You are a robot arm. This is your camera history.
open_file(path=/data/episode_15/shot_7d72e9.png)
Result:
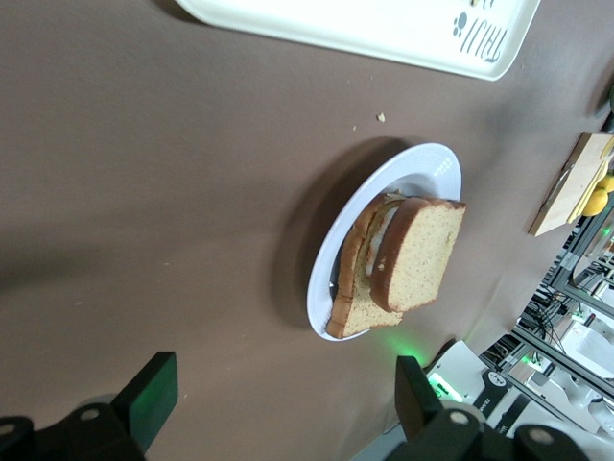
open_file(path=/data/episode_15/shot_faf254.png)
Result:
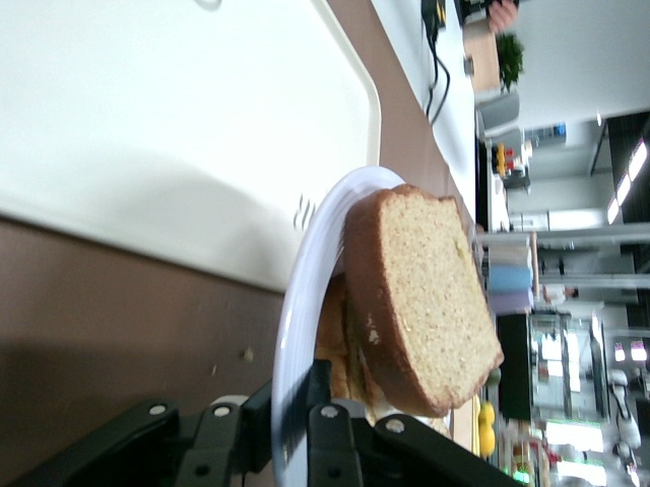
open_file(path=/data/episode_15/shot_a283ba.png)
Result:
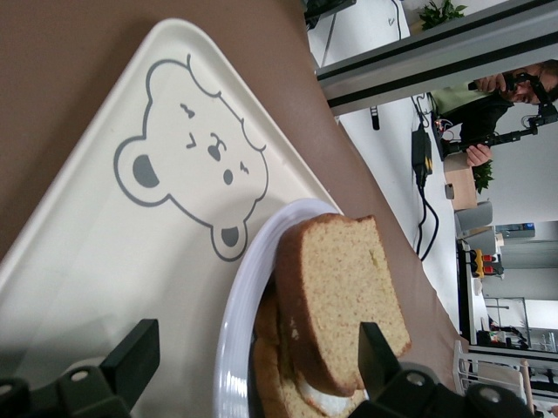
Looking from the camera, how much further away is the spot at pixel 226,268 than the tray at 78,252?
About 7.4 centimetres
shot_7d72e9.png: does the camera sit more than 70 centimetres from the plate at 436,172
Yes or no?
No
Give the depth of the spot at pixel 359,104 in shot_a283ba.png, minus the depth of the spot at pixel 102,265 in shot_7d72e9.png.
13.0 centimetres
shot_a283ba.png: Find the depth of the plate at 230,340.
About 16.2 centimetres
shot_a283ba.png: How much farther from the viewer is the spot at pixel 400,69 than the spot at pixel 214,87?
About 8.4 centimetres
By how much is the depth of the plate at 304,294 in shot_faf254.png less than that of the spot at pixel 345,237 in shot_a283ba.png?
8.4 centimetres
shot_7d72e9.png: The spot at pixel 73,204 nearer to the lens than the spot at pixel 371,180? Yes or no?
Yes
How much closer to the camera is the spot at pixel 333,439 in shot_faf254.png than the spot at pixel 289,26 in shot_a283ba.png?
20.9 centimetres
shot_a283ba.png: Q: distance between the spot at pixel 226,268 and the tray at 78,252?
About 9.0 centimetres
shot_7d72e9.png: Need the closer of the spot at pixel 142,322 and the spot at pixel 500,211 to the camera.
The spot at pixel 142,322
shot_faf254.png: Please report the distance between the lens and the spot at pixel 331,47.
About 38.5 centimetres
